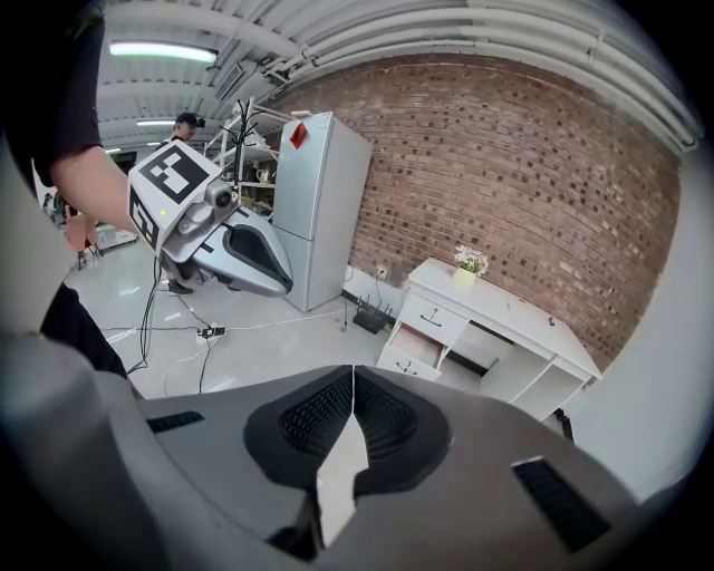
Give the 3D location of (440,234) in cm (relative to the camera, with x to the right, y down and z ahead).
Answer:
(65.1, -37.5, 119.7)

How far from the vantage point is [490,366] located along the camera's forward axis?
1118 mm

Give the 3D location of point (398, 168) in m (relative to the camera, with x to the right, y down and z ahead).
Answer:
(0.358, -0.947, 1.220)

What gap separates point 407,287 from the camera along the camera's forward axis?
4.836 ft

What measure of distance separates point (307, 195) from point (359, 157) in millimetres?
545

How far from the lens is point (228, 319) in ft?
3.908

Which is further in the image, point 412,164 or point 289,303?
point 289,303

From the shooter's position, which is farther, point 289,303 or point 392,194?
point 289,303

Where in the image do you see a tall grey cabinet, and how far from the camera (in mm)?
(317, 205), 1068 mm

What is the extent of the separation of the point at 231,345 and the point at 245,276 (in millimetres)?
1232

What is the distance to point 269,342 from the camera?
1122 mm

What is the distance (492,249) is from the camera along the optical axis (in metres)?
0.997

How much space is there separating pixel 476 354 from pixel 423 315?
85.4cm

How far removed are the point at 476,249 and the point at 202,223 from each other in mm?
1409

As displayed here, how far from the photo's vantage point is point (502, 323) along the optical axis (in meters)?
0.577

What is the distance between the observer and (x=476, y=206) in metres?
0.984

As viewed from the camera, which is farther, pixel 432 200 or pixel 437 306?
pixel 432 200

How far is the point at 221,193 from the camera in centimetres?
13.1
